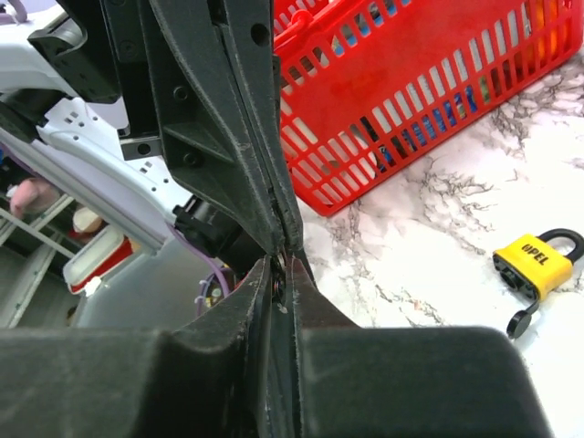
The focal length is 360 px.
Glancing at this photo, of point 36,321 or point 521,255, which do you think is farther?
point 36,321

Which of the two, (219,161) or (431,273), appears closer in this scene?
(219,161)

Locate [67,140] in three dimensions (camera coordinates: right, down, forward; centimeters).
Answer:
(-27.3, -9.6, 42.6)

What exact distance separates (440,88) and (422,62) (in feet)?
0.16

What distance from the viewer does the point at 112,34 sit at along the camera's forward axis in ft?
0.45

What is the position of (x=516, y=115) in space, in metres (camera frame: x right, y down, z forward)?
(0.269, -0.128, 0.429)

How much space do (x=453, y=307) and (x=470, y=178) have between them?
0.537ft

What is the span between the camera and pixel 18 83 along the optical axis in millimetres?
346

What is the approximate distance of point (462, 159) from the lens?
17.21 inches

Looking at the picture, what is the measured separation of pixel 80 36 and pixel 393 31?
0.28 m

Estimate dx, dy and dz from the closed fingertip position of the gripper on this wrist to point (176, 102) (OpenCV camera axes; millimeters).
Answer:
(-45, -70, 4)

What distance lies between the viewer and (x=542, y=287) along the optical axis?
27.3 centimetres

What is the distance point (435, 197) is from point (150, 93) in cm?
35.1

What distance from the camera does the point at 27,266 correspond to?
2487mm

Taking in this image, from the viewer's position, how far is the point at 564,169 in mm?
348

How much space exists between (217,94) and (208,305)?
0.48 m

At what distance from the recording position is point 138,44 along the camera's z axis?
0.14m

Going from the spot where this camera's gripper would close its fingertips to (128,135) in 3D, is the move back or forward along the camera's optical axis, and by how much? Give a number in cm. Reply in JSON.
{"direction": "forward", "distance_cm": 2.0}

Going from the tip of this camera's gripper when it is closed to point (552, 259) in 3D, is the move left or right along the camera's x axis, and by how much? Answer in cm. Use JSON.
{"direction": "right", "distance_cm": 20.9}

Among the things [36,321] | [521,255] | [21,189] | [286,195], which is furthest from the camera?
[36,321]

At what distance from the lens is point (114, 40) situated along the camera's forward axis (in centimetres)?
14.1

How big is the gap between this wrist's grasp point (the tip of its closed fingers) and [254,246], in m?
0.38

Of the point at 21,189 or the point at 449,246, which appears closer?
the point at 449,246

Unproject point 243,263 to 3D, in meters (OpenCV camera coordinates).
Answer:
(-0.075, 0.062, 0.525)

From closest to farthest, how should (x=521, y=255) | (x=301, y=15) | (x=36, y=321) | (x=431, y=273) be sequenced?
(x=521, y=255), (x=301, y=15), (x=431, y=273), (x=36, y=321)

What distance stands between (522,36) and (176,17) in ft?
1.37

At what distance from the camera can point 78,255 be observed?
6.859 ft
